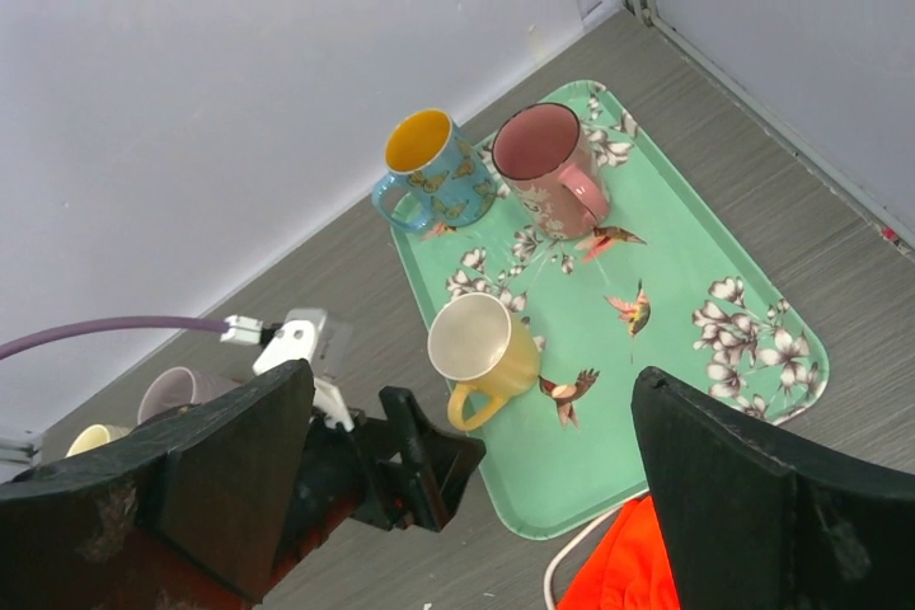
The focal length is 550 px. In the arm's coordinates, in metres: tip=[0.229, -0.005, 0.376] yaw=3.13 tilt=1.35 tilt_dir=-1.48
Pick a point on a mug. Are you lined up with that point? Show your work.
Mug: at (481, 346)
Spot straight below the gripper: (673, 511)
Gap right in the image ≈ -0.140 m
Gap up in the image ≈ 0.146 m
Image right, in the arm's axes = (cos(yaw), sin(yaw)) = (cos(3.13), sin(3.13)) = (-1.000, 0.012)
Image up, in the arm's axes = (-sin(yaw), cos(yaw)) = (-0.012, -1.000)
Move = gap right × image right + gap up × image up = -0.140 × (-1.000, 0.012) + 0.146 × (-0.012, -1.000) = (0.138, -0.148) m
Goal = tip + move = (0.229, -0.005) + (0.138, -0.148) = (0.367, -0.153) m
Length of the move = √(0.138² + (-0.148)²) = 0.202 m
Lined up (within 0.02 m)? 0.202 ≥ 0.02, so no
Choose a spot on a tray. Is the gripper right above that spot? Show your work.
Tray: at (723, 336)
Spot straight below the gripper: (673, 511)
Gap right in the image ≈ 0.065 m
Gap up in the image ≈ 0.142 m
Image right, in the arm's axes = (cos(yaw), sin(yaw)) = (cos(3.13), sin(3.13)) = (-1.000, 0.012)
Image up, in the arm's axes = (-sin(yaw), cos(yaw)) = (-0.012, -1.000)
Move = gap right × image right + gap up × image up = 0.065 × (-1.000, 0.012) + 0.142 × (-0.012, -1.000) = (-0.067, -0.141) m
Goal = tip + move = (0.229, -0.005) + (-0.067, -0.141) = (0.162, -0.146) m
Length of the move = √((-0.067)² + (-0.141)²) = 0.156 m
Lined up (within 0.02 m)? 0.156 ≥ 0.02, so no
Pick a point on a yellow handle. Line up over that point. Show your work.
Yellow handle: at (458, 407)
Spot straight below the gripper: (673, 511)
Gap right in the image ≈ -0.149 m
Gap up in the image ≈ 0.083 m
Image right, in the arm's axes = (cos(yaw), sin(yaw)) = (cos(3.13), sin(3.13)) = (-1.000, 0.012)
Image up, in the arm's axes = (-sin(yaw), cos(yaw)) = (-0.012, -1.000)
Move = gap right × image right + gap up × image up = -0.149 × (-1.000, 0.012) + 0.083 × (-0.012, -1.000) = (0.148, -0.085) m
Goal = tip + move = (0.229, -0.005) + (0.148, -0.085) = (0.377, -0.090) m
Length of the move = √(0.148² + (-0.085)²) = 0.171 m
Already lined up (within 0.02 m)? 0.171 ≥ 0.02, so no
